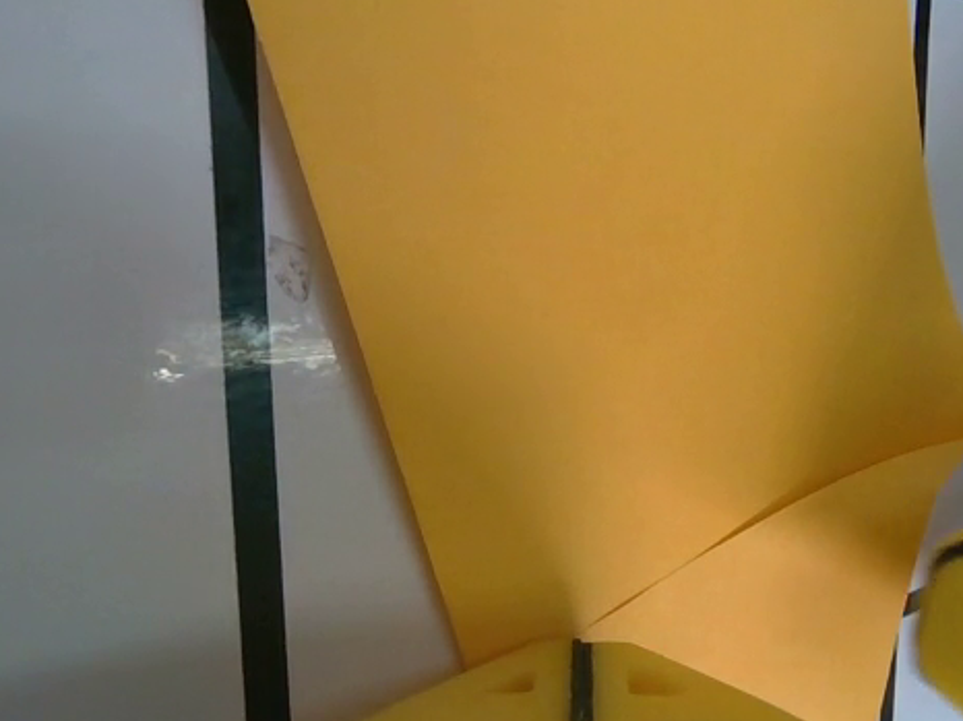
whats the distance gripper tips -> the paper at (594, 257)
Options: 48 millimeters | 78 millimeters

48 millimeters

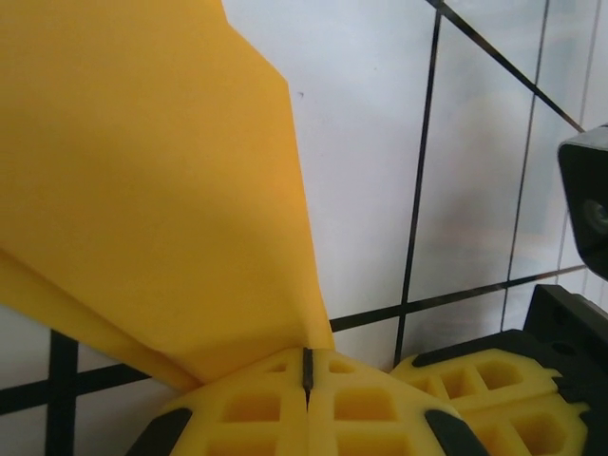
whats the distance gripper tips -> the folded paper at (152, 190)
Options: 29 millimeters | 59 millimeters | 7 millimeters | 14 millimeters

59 millimeters

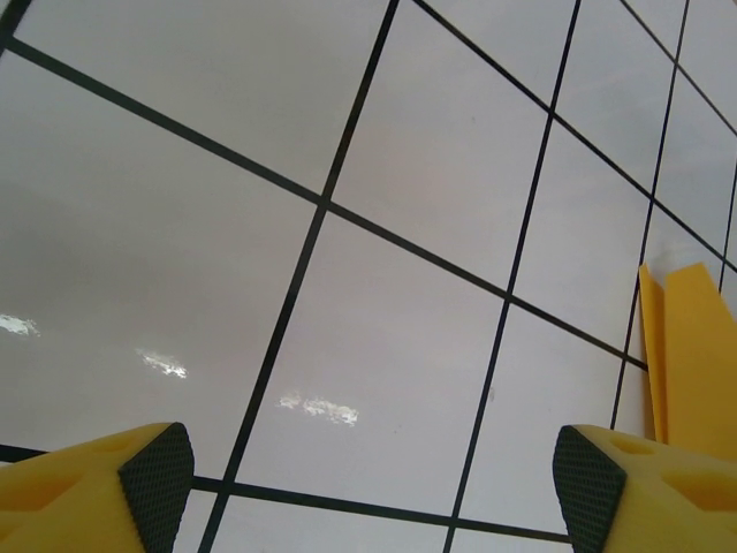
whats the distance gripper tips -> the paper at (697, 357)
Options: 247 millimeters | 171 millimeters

247 millimeters

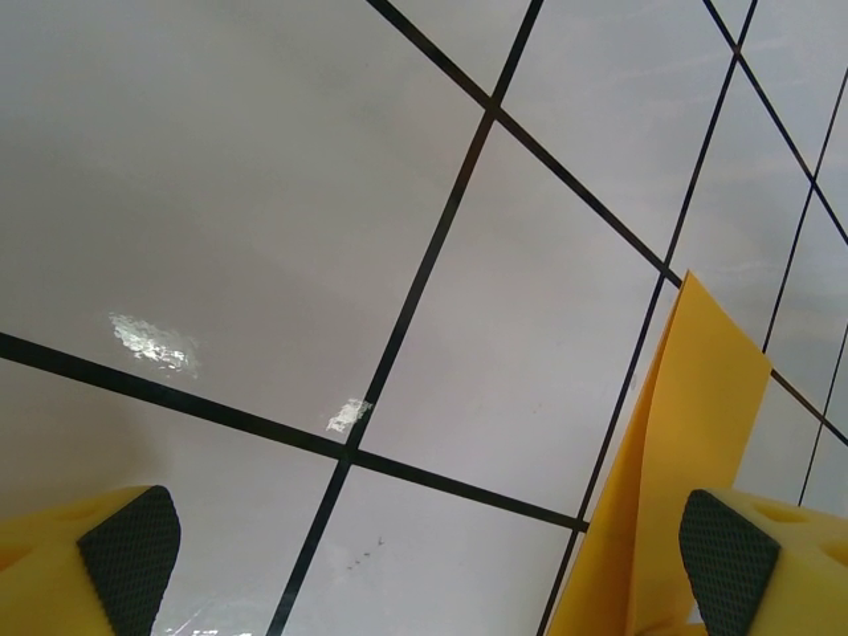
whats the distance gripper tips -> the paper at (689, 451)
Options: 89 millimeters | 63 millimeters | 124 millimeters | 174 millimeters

174 millimeters

